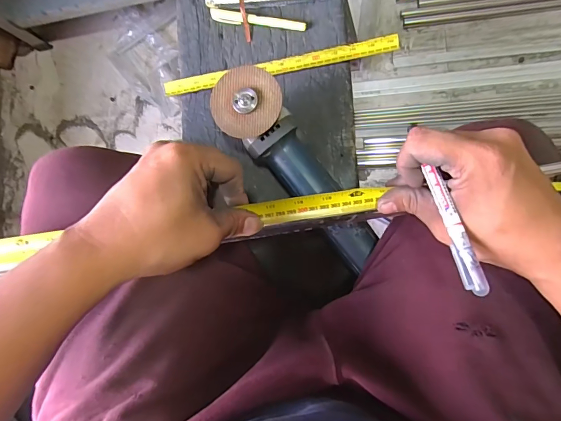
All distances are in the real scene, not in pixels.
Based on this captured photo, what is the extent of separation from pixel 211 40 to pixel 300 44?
0.429 feet

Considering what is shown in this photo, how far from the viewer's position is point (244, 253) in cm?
47.5

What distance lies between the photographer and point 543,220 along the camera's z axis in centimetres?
25.9

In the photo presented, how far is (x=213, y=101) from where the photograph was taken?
45.8 centimetres

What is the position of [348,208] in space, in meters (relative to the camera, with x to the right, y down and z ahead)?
(0.061, -0.002, 0.344)

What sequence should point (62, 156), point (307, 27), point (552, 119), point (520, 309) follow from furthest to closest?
point (552, 119)
point (307, 27)
point (62, 156)
point (520, 309)

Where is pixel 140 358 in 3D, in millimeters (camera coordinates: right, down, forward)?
(-125, 132, 343)

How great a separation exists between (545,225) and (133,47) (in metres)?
1.01

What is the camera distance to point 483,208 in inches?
10.33

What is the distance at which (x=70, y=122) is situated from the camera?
1.03 metres

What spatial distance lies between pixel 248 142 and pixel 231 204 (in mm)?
161

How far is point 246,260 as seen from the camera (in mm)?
472

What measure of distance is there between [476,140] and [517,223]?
63 mm

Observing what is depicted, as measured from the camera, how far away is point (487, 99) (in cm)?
87.0

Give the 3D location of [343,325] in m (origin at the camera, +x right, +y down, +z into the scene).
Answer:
(0.062, 0.114, 0.381)

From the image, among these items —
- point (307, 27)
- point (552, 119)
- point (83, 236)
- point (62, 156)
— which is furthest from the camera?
point (552, 119)

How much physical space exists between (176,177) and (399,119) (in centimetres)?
74.2

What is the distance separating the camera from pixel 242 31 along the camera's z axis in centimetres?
55.1

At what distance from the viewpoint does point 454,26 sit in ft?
2.88

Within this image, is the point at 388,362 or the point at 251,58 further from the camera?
the point at 251,58

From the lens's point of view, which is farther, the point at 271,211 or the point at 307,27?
the point at 307,27

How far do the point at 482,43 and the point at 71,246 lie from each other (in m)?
0.95

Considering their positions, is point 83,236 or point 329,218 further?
point 329,218
